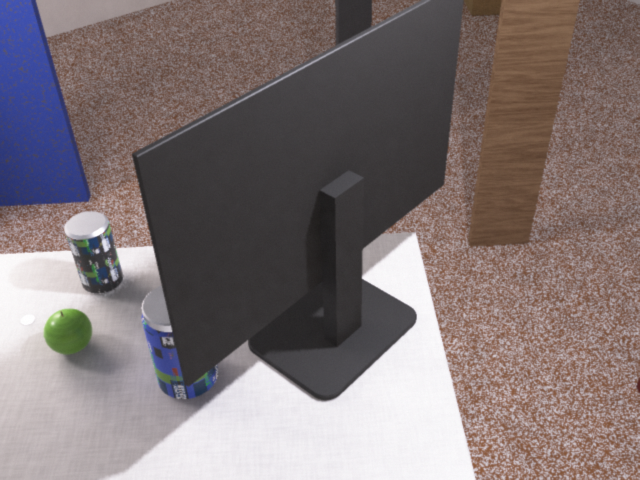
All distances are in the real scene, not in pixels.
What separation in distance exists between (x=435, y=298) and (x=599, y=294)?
0.49 metres

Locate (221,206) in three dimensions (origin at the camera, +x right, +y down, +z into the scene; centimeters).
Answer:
(-10.4, -3.5, 76.8)

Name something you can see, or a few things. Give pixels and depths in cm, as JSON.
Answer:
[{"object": "monitor", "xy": [298, 202], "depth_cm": 87.2}]

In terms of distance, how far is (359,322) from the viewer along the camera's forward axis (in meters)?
1.07

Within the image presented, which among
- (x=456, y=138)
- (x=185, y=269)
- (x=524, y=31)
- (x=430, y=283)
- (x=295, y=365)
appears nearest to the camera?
(x=185, y=269)

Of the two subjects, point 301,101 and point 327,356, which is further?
point 327,356

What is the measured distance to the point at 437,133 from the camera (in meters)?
1.06

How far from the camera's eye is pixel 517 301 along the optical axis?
2192 mm

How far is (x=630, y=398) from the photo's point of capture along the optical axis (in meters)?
1.91

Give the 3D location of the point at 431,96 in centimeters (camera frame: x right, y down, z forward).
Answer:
(15.4, -19.8, 100.6)

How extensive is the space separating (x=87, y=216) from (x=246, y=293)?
0.38 m

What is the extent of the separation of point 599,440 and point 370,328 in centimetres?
103.2

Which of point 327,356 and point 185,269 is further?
point 327,356

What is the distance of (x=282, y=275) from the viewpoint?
0.91 meters

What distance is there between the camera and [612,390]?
1933mm

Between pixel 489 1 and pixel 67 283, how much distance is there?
3101mm

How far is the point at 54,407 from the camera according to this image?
3.273 feet

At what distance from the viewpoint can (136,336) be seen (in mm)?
1093
